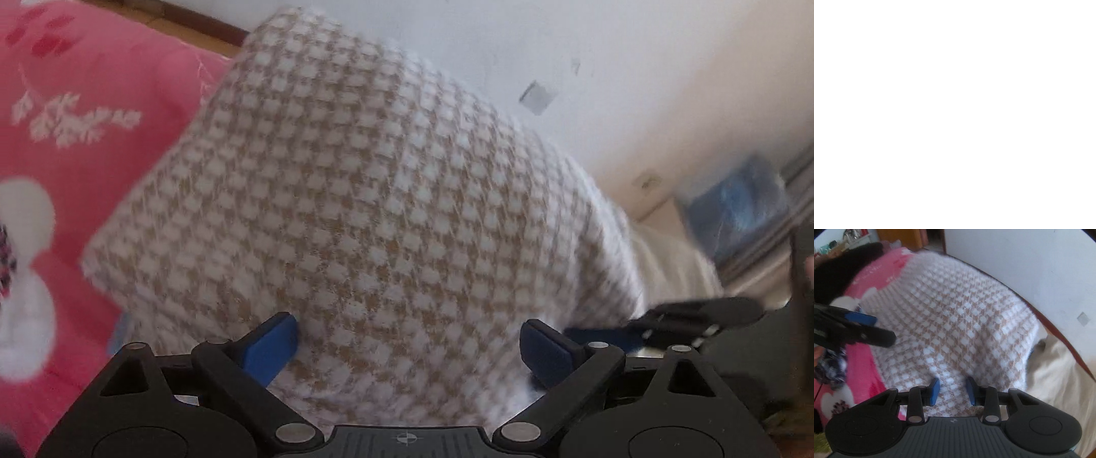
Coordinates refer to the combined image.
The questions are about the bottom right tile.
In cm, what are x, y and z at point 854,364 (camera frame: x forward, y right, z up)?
(31.3, -29.8, -4.5)

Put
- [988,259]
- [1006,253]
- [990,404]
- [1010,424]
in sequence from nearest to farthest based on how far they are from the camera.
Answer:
1. [1010,424]
2. [990,404]
3. [1006,253]
4. [988,259]

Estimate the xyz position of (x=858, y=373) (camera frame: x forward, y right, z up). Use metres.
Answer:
(0.301, -0.270, -0.067)

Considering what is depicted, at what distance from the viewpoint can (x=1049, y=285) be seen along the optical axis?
2.007 ft

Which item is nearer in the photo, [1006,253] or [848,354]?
[848,354]

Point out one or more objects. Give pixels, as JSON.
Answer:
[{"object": "cream cloth", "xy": [1060, 379]}]

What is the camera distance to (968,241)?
3.025 ft

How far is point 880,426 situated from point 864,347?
37.1 cm

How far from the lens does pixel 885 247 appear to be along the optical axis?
2.065 ft

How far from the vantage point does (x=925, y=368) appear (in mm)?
137

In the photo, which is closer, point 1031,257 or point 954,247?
point 1031,257

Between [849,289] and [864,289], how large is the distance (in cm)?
16.4

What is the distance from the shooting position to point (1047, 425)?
0.044 m

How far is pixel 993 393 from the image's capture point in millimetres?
83

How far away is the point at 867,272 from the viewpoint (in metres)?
0.576

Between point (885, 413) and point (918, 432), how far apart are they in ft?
0.075

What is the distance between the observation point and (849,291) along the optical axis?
500mm

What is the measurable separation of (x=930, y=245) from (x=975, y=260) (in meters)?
1.073
